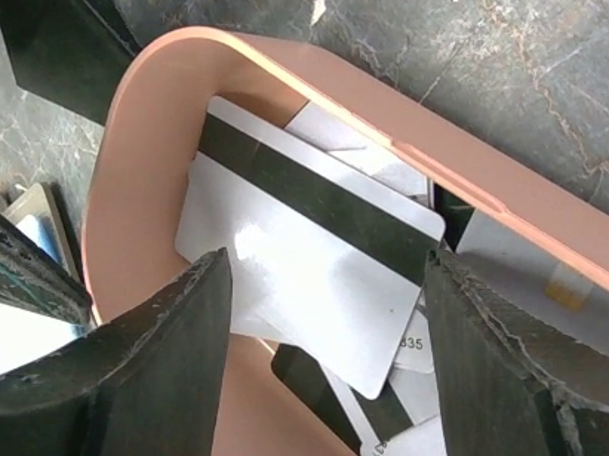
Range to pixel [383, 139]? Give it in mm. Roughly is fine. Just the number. 129
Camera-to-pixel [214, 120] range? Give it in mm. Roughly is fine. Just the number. 187
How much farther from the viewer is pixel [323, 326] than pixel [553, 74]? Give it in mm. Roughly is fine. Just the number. 35
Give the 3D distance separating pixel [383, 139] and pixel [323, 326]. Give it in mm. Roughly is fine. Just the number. 66
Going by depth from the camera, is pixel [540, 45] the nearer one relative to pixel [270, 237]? yes
